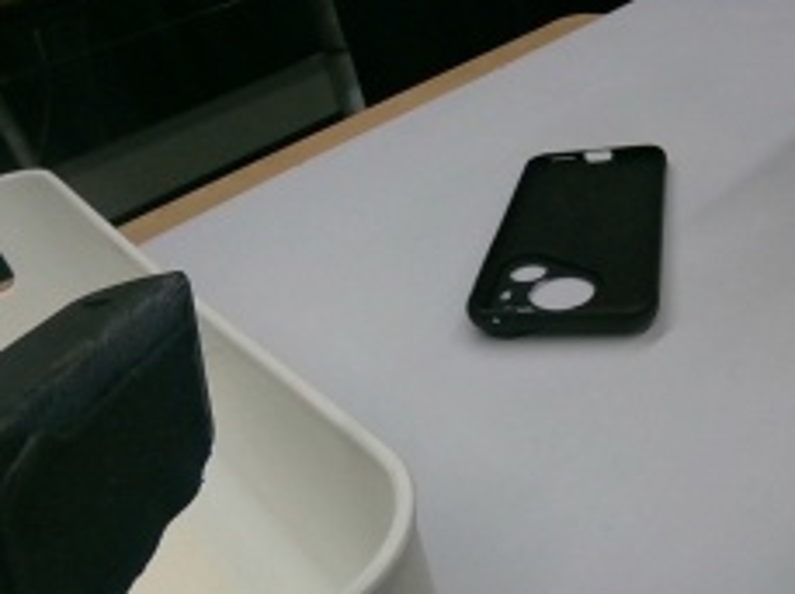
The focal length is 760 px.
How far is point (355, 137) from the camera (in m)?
0.54
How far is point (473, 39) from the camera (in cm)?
260.7
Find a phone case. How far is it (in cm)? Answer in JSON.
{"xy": [574, 241], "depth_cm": 36.4}
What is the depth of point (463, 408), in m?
0.28
